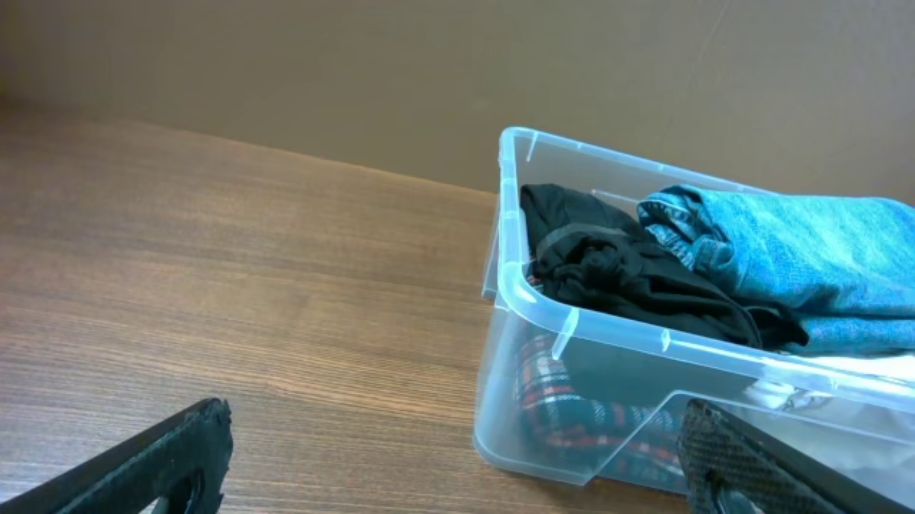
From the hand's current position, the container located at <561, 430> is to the right.
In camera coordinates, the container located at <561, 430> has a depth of 24.9 centimetres.
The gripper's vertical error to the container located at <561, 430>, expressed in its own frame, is 12.0 centimetres down.
